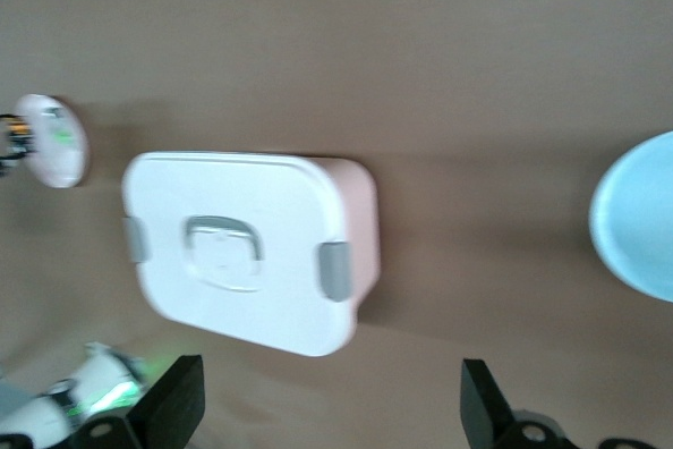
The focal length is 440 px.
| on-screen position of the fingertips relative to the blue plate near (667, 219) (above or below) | Below. |
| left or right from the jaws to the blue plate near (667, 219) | Right. |
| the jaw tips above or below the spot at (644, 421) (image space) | Above. |
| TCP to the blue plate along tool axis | 29 cm. |
